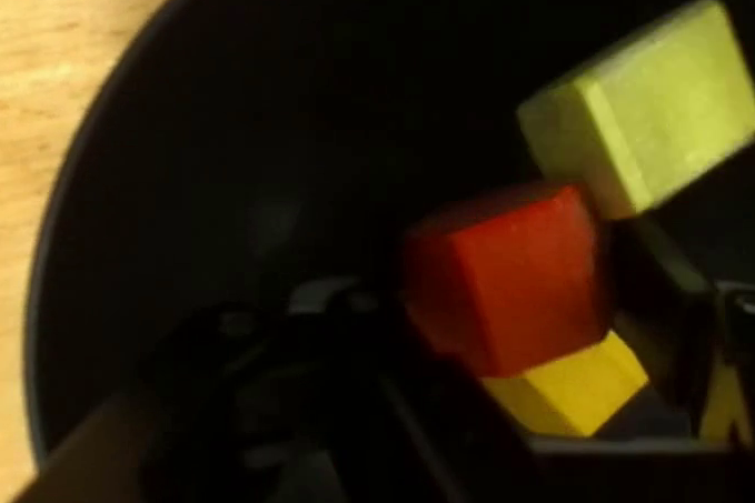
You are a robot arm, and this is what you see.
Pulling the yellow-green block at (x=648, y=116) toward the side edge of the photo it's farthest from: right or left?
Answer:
Left.
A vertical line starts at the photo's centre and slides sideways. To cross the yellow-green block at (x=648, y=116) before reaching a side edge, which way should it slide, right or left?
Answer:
Right.
